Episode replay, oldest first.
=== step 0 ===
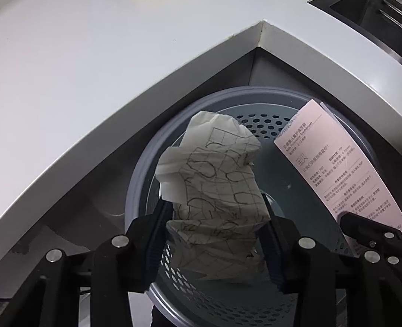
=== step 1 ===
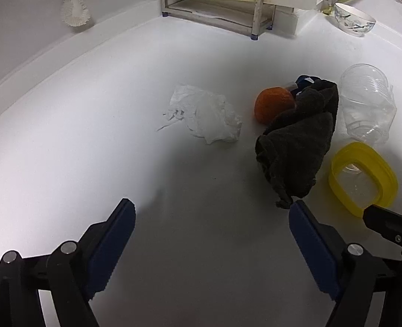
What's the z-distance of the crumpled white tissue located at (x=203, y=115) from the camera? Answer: The crumpled white tissue located at (x=203, y=115) sits about 8.1 in away.
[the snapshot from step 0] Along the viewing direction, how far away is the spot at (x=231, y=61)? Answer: Its depth is about 8.1 in.
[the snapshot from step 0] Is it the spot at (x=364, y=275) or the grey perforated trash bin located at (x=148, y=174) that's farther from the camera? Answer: I think the grey perforated trash bin located at (x=148, y=174).
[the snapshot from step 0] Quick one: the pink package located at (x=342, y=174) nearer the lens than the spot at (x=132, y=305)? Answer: yes
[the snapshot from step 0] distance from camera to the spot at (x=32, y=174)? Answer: About 5.0 in.
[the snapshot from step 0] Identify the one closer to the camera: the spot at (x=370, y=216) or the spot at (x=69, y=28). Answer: It's the spot at (x=370, y=216).
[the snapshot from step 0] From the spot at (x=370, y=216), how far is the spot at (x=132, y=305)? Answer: roughly 36.2 in
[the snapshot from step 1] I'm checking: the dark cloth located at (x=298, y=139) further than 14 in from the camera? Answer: no
